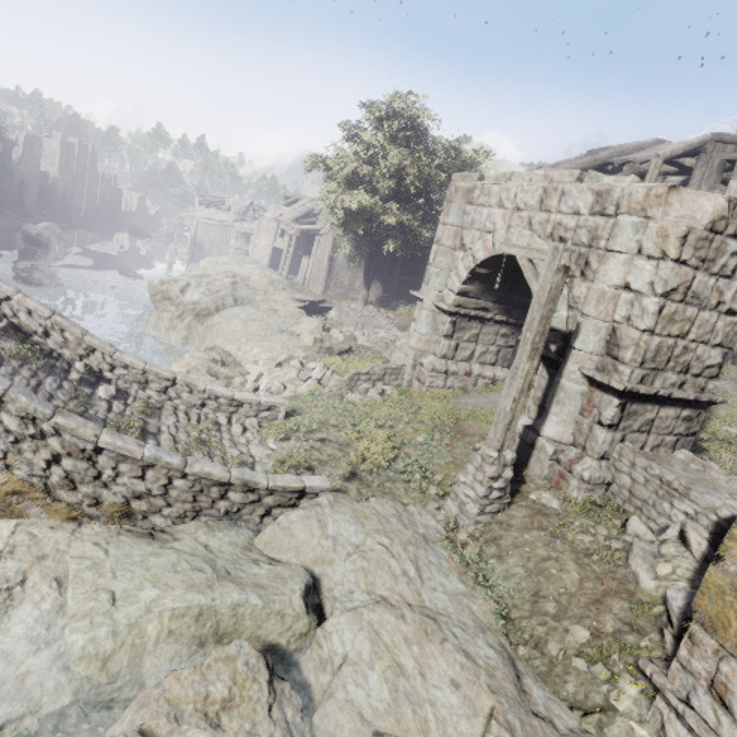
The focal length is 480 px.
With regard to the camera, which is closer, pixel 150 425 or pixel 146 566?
pixel 146 566

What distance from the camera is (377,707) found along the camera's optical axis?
5.73 metres

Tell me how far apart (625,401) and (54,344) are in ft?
37.3

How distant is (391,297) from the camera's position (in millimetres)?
37214

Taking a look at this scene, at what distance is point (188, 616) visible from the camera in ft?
19.6

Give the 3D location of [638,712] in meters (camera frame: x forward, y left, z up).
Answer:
(5.90, -3.02, -3.85)

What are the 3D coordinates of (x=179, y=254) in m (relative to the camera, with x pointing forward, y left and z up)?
(64.75, 26.54, 16.04)

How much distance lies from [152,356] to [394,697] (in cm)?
1822

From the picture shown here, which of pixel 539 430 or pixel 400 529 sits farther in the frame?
pixel 539 430

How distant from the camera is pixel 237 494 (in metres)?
8.43

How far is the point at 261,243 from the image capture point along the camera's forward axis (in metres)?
50.8

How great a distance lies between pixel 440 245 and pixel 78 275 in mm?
36209

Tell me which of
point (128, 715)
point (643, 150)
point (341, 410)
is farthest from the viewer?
point (643, 150)

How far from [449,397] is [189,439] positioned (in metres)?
7.19

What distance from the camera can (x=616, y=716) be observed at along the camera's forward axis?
235 inches

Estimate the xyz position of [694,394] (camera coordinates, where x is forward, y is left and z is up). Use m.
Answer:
(9.43, -6.06, -0.44)

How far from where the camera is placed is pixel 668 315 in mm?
8642

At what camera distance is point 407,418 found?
1218 centimetres

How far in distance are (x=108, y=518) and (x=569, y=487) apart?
26.6ft

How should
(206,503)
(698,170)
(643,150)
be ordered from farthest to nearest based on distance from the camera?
1. (643,150)
2. (698,170)
3. (206,503)

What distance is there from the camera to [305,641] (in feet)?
21.4

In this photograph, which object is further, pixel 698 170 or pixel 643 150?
pixel 643 150

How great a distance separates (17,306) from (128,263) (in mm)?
49173
